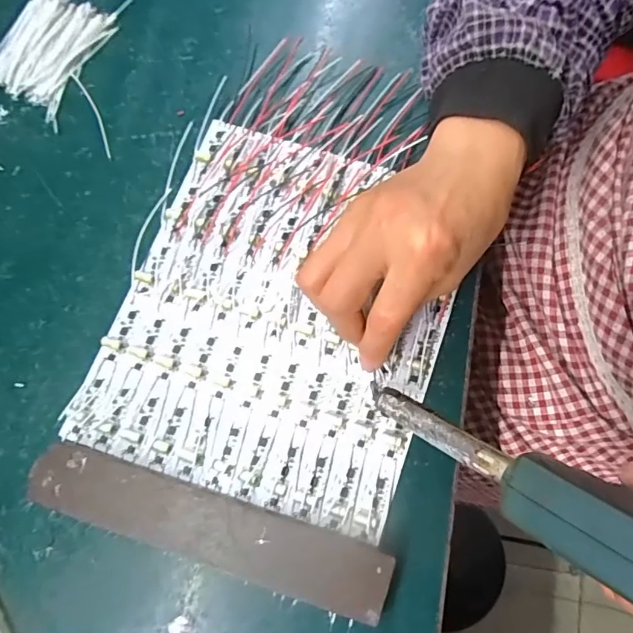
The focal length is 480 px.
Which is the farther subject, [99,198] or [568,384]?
[99,198]

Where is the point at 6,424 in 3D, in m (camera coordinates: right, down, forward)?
(-0.183, 0.066, 0.302)

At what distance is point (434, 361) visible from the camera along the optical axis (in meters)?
0.279

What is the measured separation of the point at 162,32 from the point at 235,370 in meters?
0.275

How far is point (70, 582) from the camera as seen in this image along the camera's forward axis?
26.6 cm

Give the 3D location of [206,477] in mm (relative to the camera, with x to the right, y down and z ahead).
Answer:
(-62, 92, 274)

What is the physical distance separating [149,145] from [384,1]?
0.676 ft

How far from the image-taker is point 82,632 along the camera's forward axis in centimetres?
25.6

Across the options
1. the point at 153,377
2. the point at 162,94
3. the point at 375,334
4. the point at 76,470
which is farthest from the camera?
the point at 162,94

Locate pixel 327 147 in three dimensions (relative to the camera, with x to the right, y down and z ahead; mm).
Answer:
(9, -113, 334)

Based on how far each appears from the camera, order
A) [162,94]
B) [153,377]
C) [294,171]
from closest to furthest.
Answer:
1. [153,377]
2. [294,171]
3. [162,94]

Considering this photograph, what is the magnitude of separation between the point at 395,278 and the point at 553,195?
0.637 feet

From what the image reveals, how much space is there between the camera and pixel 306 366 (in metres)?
0.289

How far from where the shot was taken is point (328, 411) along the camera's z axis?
278 mm

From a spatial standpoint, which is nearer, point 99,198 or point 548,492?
point 548,492

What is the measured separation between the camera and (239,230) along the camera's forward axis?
0.323 meters

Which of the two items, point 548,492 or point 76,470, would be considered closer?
point 548,492

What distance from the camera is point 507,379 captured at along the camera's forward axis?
351 millimetres

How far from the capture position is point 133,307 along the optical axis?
1.037 ft

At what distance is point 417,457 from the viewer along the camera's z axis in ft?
0.870

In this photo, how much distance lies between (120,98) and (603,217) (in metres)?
0.352

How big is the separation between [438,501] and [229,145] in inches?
10.60

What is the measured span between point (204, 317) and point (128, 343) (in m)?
0.048
